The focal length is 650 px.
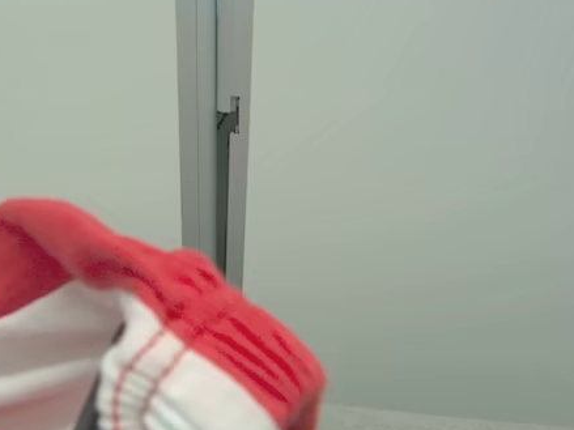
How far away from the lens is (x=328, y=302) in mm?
676

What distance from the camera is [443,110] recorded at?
60.4 centimetres

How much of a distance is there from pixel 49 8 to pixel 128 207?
7.93 inches

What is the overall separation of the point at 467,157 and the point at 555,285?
15.5 cm

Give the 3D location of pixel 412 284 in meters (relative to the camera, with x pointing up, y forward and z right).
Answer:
(-0.070, 0.662, 0.122)

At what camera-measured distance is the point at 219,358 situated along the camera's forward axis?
2.94 inches

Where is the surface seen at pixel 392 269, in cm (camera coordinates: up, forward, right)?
(-5.5, 65.8, 10.2)

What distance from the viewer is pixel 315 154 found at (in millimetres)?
624

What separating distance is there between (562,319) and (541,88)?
226 millimetres

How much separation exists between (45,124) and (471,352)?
19.38 inches

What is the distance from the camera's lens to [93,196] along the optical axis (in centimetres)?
65.1

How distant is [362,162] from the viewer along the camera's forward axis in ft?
2.05

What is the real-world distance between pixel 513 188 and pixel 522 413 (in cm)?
25.0

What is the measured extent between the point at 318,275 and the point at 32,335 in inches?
22.26

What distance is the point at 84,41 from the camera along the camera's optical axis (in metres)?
0.60

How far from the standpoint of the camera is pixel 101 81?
612 millimetres

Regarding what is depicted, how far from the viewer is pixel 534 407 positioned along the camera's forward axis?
0.70 m

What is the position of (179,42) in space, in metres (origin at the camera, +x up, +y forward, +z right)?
(0.157, 0.599, -0.099)
